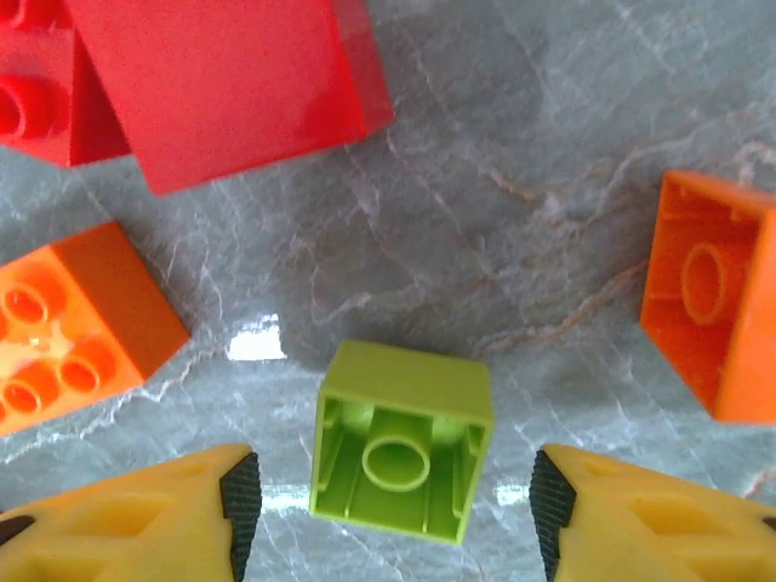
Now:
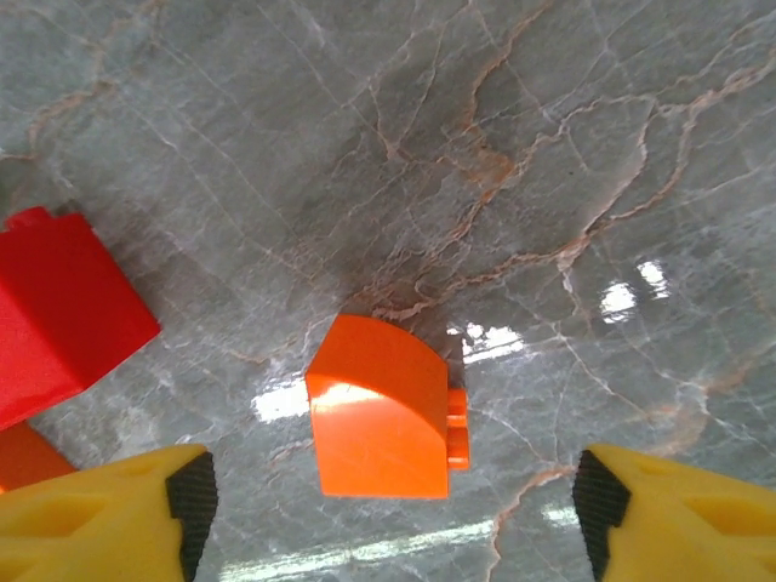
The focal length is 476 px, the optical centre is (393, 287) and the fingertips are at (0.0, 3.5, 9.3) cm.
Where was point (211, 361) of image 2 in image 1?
[453, 184]
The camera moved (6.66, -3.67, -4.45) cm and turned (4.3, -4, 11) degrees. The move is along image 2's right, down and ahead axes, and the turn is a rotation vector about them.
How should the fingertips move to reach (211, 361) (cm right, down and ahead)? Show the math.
Same point in image 1: (453, 184)
Lens distortion: small
With the camera's turn undone = (453, 184) rotated by (-4.3, 4, -11) degrees = (468, 207)
Disparity in x = 468 - 211 = 257 px
Pixels from centre = 468 - 393 = 75 px
Depth = (focal length · move right - pixels from centre · move ahead) / disparity = (476 · 6.66 - 75 · (-4.45)) / 257 = (3170.16 - (-333.75)) / 257 = 3503.91 / 257 = 13.6 cm
Right of the camera = (x - centre x) · depth / focal length = (211 - 393) · 13.6 / 476 = -5.2 cm
Down from the camera = (y - centre y) · depth / focal length = (361 - 287) · 13.6 / 476 = 2.1 cm
From the fingertips = (right, down, depth) - fingertips = (-5.2, 2.1, 13.6) - (0.0, 3.5, 9.3) = (-5.2, -1.4, 4.3) cm
Between the fingers? no
